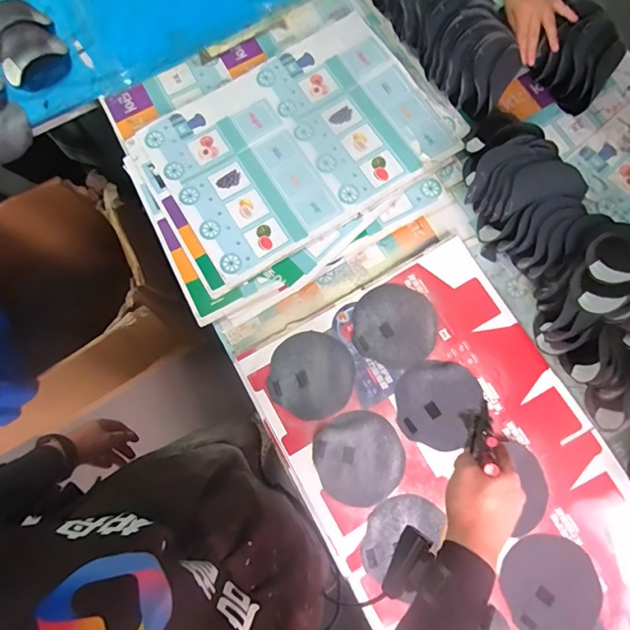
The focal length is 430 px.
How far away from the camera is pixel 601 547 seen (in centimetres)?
68.7

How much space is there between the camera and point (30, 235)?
1.127 m

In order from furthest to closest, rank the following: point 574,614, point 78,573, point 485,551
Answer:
point 574,614
point 485,551
point 78,573

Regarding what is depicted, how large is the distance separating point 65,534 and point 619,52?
45.21 inches

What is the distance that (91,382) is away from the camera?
1.029 metres

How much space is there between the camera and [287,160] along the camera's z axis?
857 mm

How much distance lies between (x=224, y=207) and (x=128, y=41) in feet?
1.574

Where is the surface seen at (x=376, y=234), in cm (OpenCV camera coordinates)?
(11.6, -15.2, 81.2)

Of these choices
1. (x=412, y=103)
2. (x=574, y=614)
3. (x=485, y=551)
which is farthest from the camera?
(x=412, y=103)

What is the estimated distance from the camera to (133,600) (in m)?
0.269

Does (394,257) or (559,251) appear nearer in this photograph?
(559,251)

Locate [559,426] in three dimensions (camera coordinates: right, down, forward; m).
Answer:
(0.406, 0.185, 0.712)

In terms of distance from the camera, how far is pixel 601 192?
32.23 inches

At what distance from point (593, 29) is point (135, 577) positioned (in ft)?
3.550

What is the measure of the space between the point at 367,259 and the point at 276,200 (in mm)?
211

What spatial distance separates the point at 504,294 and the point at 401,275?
18.9 cm

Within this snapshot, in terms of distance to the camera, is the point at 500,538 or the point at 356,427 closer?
the point at 500,538

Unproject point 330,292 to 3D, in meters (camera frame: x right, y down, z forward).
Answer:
(0.028, -0.042, 0.786)

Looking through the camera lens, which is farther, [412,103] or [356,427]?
[412,103]

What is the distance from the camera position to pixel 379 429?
0.719 m

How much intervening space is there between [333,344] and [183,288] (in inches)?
11.71

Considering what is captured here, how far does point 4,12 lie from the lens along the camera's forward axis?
90.1 centimetres

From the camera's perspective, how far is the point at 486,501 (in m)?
0.442
